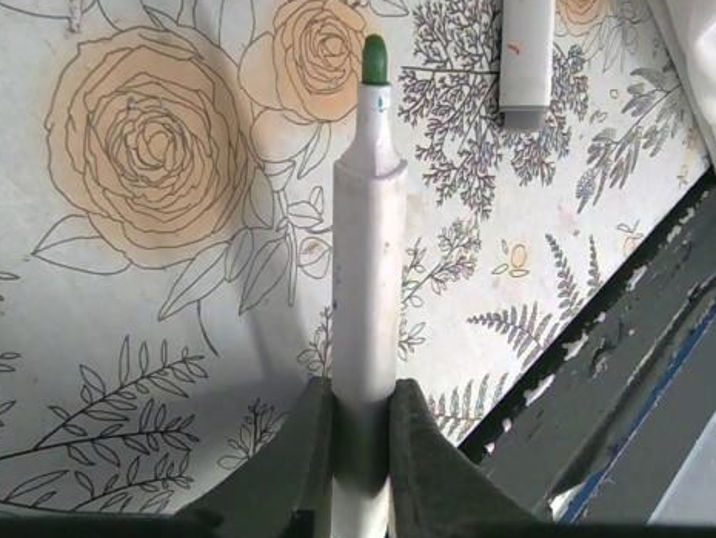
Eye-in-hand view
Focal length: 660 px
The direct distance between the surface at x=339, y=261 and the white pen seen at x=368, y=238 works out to 8 mm.
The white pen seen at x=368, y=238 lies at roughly 110 mm from the camera.
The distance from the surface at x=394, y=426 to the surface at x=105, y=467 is 53 mm.
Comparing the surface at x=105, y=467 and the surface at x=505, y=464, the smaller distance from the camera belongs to the surface at x=105, y=467.
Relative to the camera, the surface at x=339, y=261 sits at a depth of 114 mm.
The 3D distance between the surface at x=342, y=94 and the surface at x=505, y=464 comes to 130 mm.
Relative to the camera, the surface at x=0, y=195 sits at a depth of 102 mm.
